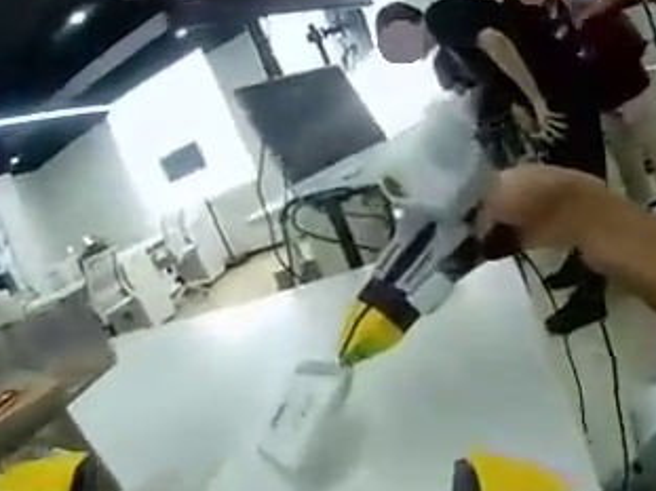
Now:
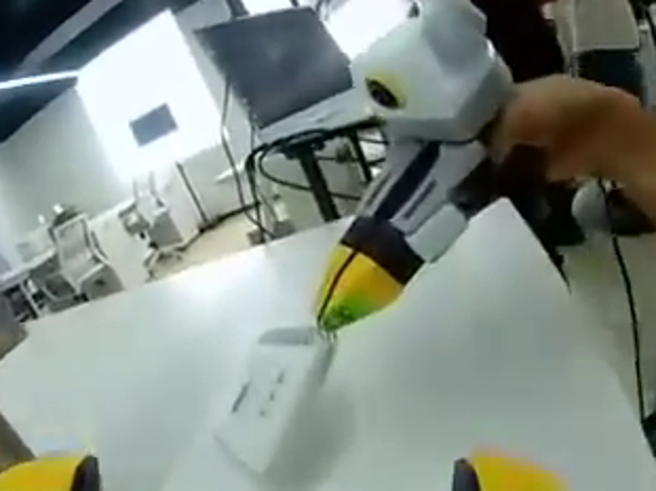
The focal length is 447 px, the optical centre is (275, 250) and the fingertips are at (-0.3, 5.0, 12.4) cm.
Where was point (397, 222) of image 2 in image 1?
[400, 285]
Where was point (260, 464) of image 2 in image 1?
[291, 475]
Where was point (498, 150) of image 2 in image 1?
[481, 229]
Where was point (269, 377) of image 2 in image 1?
[301, 400]
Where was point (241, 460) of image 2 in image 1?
[275, 471]
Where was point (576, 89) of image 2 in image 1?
[546, 178]
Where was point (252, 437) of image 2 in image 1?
[285, 451]
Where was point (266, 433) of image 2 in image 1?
[297, 448]
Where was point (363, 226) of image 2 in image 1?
[376, 286]
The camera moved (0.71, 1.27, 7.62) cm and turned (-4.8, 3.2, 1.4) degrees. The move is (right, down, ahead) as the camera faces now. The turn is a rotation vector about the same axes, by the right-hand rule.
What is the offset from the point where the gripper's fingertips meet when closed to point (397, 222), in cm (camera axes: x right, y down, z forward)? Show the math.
Same point in image 1: (400, 285)
Lens distortion: too large to triangulate
Depth by eye ≈ 23.7 cm
Right of the camera = (x − centre x) × depth ÷ focal length = (397 − 275) × 23.7 ÷ 447 = 6.5 cm
Down from the camera = (y − centre y) × depth ÷ focal length = (222 − 250) × 23.7 ÷ 447 = -1.5 cm
From the fingertips = (right, down, depth) − fingertips = (6.5, -1.5, 23.7) − (-0.3, 5.0, 12.4) = (6.8, -6.5, 11.3) cm
Between the fingers? no
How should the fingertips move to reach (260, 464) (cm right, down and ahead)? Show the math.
Same point in image 1: (291, 475)
Lens distortion: too large to triangulate
Depth by eye ≈ 25.0 cm
Right of the camera ≈ -0.9 cm
Down from the camera ≈ 13.1 cm
From the fingertips = (right, down, depth) − fingertips = (-0.9, 13.1, 25.0) − (-0.3, 5.0, 12.4) = (-0.6, 8.1, 12.6) cm
Between the fingers? no
